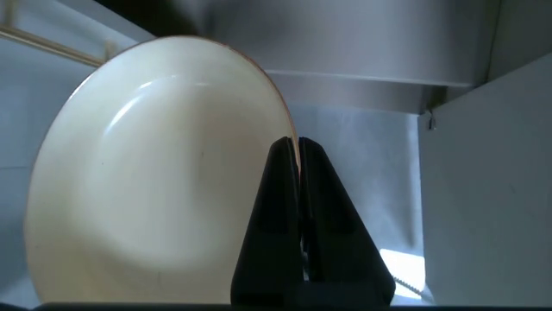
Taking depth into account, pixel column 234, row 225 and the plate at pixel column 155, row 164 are 57 mm apart.
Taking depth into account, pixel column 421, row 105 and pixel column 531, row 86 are 364 mm apart.
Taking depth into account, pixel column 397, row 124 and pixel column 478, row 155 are 395 mm apart.
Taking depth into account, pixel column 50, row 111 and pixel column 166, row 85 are 646 mm apart.
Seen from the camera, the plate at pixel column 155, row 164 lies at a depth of 161 mm.
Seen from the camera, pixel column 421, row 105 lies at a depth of 578 mm.
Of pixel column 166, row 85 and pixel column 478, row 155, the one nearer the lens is pixel column 166, row 85.
